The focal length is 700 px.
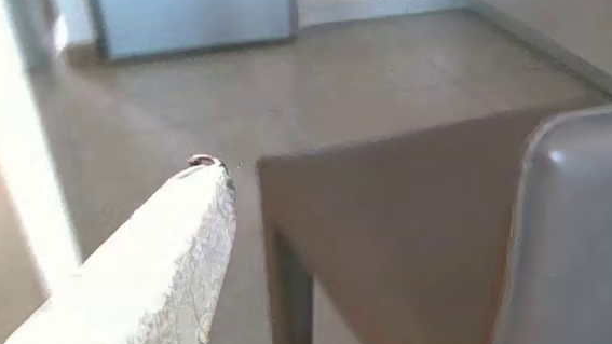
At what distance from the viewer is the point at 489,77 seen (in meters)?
2.237

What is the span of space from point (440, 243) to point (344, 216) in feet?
0.284

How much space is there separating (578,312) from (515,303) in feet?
0.106

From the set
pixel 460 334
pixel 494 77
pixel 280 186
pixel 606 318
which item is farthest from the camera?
pixel 494 77

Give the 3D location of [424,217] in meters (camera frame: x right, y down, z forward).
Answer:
(0.101, 0.038, 0.582)

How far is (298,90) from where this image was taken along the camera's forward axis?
7.201ft

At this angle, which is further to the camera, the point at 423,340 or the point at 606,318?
the point at 423,340

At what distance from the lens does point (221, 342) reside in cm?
127.0

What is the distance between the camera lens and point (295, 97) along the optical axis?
2.152 metres

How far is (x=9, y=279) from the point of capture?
4.796 ft

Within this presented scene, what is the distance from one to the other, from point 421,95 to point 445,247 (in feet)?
5.389

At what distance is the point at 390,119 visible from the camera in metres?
2.032

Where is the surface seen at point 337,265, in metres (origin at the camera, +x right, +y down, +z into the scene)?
(0.027, 0.075, 0.556)

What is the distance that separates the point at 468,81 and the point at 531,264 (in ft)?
6.606

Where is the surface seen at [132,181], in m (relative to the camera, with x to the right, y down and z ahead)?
(-0.403, 0.028, 1.799)

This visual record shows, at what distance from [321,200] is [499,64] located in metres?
1.879

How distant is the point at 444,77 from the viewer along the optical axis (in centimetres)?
224.6

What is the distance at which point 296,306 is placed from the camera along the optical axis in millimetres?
736

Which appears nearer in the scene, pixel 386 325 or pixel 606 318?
pixel 606 318

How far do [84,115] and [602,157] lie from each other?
77.77 inches

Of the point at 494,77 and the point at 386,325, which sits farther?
the point at 494,77

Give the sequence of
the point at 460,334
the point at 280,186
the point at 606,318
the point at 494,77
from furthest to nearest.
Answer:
the point at 494,77
the point at 280,186
the point at 460,334
the point at 606,318

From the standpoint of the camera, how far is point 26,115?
693mm
